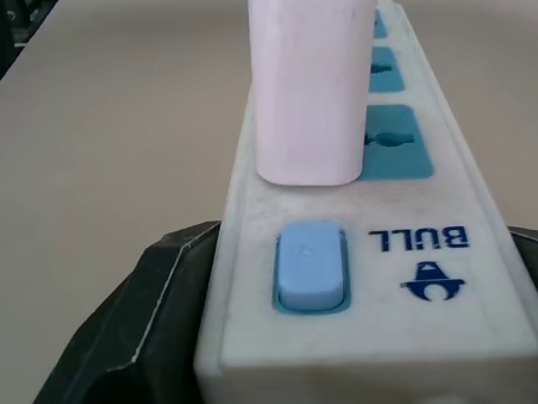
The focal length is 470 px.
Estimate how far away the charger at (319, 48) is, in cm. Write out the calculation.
Real size ≈ 2.1 cm
Edges: (250, 47), (372, 50)
Size in the image = √((372 - 250)² + (50 - 47)²) = 122 px
Distance from the camera = focal length · real size / size in the image = 470 · 2.1 / 122 = 8.1 cm
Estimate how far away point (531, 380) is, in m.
0.069
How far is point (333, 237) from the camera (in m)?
0.079
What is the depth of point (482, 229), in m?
0.085
